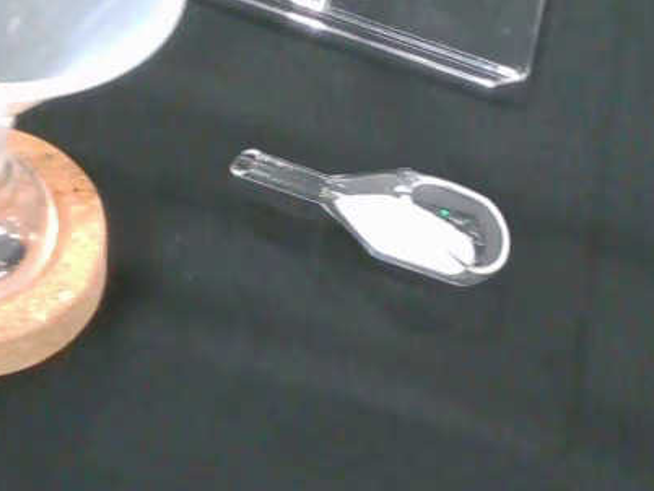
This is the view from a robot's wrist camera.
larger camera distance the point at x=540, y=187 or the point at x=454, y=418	the point at x=540, y=187
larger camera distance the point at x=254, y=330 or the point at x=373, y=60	the point at x=373, y=60
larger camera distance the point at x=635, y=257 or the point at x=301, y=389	the point at x=635, y=257
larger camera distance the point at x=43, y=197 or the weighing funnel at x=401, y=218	the weighing funnel at x=401, y=218
